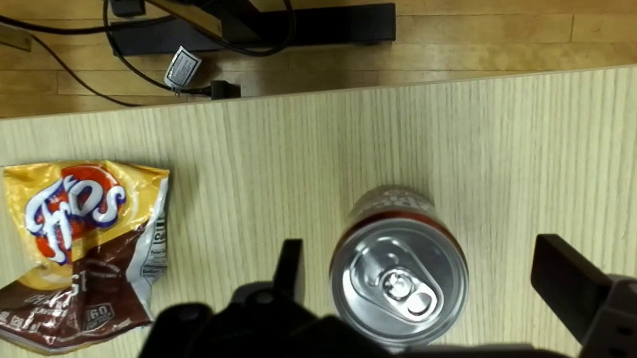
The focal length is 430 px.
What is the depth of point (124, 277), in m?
0.270
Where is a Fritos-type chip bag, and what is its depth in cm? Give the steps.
Location: (84, 203)
Edge pixels: (45, 353), (98, 161)
Size in pixels = √((98 − 45)² + (353 − 161)²) = 199 px
True size ≈ 11.3 cm
Depth = focal length × true size / size in pixels = 430 × 11.3 / 199 = 24.4 cm
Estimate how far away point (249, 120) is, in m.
0.269
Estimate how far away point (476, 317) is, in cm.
27.2
